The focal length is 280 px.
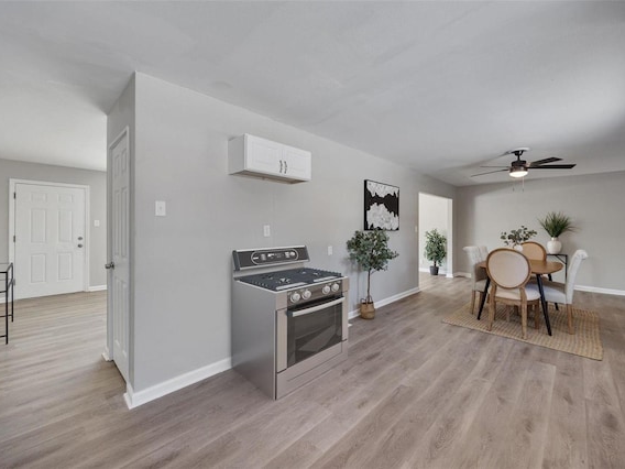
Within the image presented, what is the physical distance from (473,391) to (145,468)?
2.23 metres

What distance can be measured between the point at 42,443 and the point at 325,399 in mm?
1723

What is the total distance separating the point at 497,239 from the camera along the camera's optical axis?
21.8 feet

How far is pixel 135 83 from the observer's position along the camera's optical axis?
207 centimetres

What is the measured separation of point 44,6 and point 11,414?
98.6 inches

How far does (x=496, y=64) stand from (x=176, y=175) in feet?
8.06

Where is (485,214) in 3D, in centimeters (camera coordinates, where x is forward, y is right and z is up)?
(681, 427, 50)

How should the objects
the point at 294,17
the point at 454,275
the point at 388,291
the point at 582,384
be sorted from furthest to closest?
the point at 454,275 > the point at 388,291 > the point at 582,384 > the point at 294,17

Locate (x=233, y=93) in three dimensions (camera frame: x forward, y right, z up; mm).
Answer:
(2380, -649, 1177)

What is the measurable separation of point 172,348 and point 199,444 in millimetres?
786

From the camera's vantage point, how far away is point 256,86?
2.27 m

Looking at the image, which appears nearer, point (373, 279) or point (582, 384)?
point (582, 384)

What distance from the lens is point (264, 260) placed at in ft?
9.07

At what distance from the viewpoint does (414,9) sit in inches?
55.9

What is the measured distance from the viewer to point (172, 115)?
2.25 metres

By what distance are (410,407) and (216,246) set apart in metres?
1.98

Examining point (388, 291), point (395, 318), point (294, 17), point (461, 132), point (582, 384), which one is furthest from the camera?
point (388, 291)

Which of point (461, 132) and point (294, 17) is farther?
point (461, 132)

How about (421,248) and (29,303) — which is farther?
(421,248)

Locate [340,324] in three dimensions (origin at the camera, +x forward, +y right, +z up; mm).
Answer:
(2637, 268, -838)

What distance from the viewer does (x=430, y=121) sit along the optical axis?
2.92m

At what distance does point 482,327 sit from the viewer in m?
3.51

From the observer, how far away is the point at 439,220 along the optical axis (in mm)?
7734
